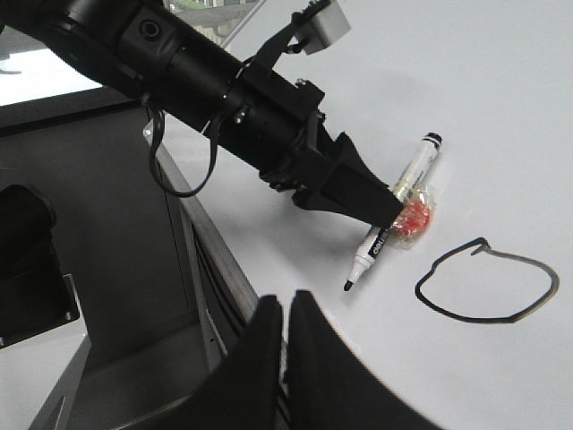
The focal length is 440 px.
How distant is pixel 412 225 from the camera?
32.3 cm

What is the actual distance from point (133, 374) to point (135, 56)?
1341mm

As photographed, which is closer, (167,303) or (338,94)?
(338,94)

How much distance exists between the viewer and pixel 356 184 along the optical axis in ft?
0.965

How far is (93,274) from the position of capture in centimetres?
112.8

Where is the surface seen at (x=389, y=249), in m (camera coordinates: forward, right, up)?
(0.341, 0.082, -0.035)

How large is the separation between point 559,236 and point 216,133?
0.725 feet

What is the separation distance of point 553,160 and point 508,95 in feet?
0.219

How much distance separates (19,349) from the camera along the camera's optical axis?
0.542m

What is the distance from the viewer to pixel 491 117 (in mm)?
335

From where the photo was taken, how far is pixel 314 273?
1.227 ft

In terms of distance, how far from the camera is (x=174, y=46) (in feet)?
0.845

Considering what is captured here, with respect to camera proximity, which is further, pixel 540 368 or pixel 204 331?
pixel 204 331

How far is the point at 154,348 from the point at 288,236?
3.793 feet

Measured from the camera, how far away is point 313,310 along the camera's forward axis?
10.0cm

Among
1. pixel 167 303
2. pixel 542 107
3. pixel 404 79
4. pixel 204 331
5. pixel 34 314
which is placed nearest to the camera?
pixel 542 107

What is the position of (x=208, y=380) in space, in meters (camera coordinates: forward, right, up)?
(0.075, -0.013, -0.030)

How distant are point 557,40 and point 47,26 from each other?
34.1 cm

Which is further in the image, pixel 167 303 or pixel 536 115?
pixel 167 303

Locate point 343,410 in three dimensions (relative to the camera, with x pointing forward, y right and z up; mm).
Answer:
(64, 9, -30)

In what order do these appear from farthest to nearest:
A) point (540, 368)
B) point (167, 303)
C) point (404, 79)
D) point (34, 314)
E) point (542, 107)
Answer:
point (167, 303) → point (34, 314) → point (404, 79) → point (542, 107) → point (540, 368)

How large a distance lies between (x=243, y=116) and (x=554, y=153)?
0.677ft

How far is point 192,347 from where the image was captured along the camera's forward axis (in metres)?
1.354
